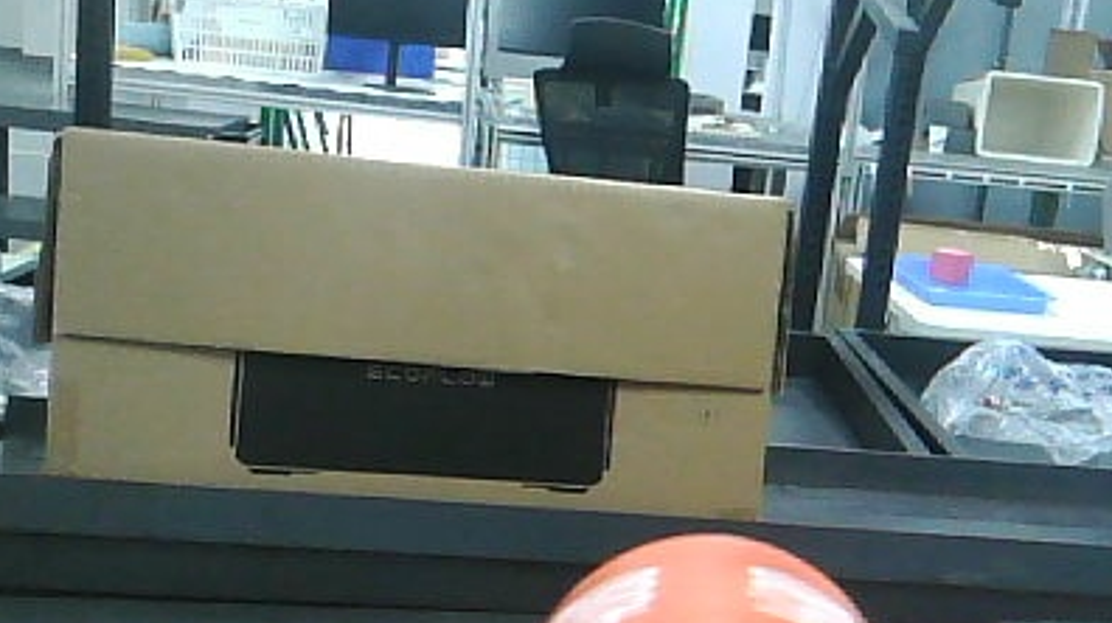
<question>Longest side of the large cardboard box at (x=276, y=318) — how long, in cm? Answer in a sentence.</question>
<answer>It's about 46.0 cm long.</answer>
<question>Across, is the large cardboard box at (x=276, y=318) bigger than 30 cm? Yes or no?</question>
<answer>No.</answer>
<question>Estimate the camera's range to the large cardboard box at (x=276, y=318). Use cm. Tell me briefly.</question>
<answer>Close to 88.7 cm.</answer>
